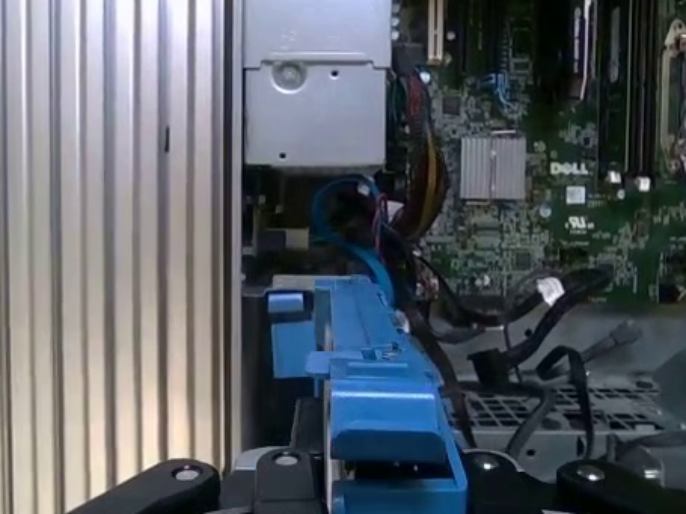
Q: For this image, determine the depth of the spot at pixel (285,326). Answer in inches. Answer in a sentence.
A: The spot at pixel (285,326) lies at roughly 11.0 in from the camera.
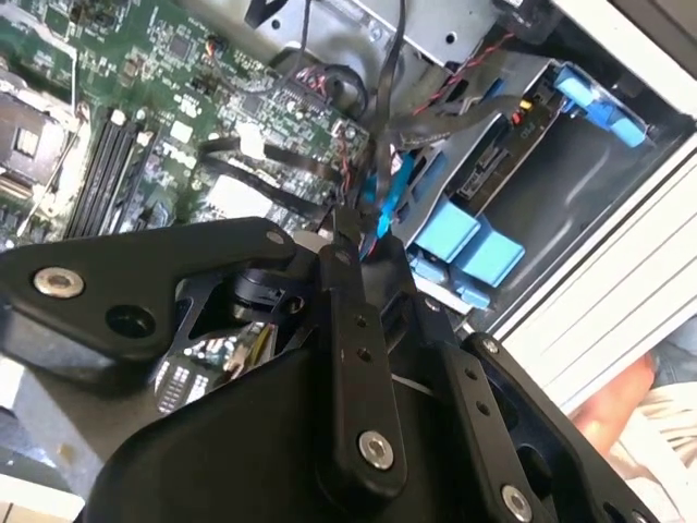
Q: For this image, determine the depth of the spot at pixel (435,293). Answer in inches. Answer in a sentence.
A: The spot at pixel (435,293) lies at roughly 9.1 in from the camera.
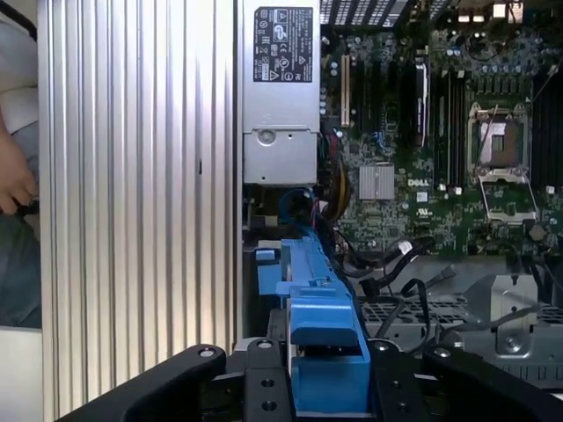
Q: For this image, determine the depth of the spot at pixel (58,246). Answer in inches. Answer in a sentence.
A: The spot at pixel (58,246) lies at roughly 18.6 in from the camera.
